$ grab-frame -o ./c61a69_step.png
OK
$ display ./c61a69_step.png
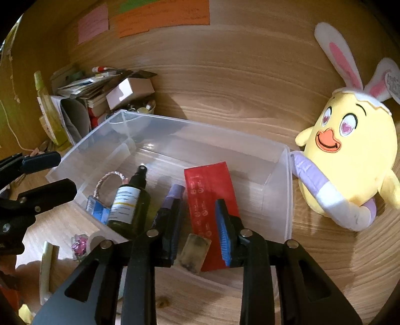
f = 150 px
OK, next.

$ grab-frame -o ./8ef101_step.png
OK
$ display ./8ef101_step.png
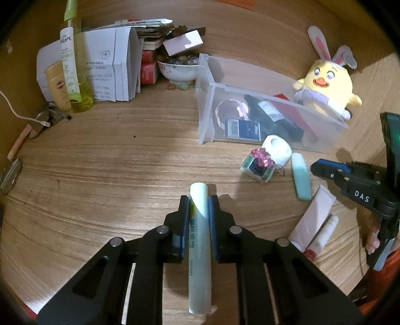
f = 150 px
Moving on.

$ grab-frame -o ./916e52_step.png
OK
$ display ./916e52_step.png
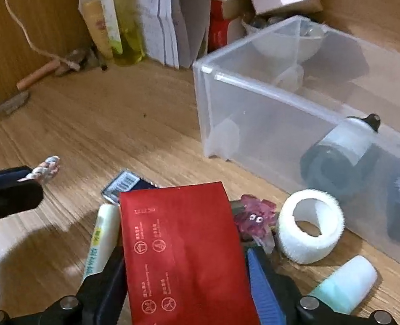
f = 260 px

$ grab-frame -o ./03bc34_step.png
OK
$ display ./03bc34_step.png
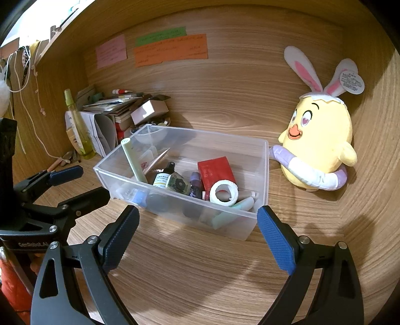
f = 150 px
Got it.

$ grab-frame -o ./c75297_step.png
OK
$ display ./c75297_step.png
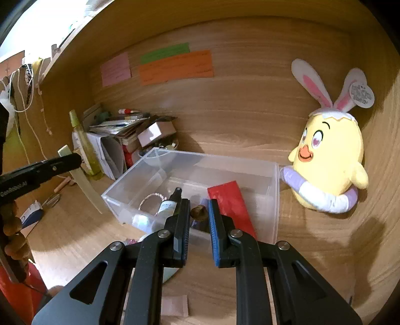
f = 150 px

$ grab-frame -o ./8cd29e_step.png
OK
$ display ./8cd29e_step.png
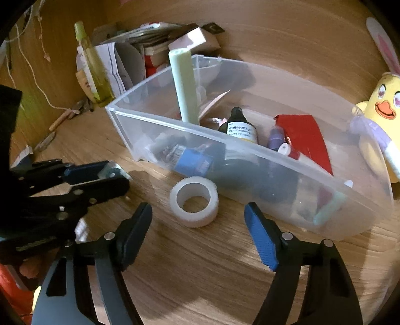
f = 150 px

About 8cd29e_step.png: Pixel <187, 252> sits 11.3 centimeters from the camera.
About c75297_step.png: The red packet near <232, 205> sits 24.6 centimeters from the camera.
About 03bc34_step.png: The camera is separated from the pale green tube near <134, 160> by 22.2 centimeters.
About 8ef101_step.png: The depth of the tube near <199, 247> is 9.7 centimeters.
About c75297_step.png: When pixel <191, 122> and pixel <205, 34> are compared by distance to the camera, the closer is pixel <205, 34>.
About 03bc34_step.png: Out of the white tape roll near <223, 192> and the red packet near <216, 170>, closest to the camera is the white tape roll.
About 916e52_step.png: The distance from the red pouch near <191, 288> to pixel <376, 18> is 35.7 centimeters.
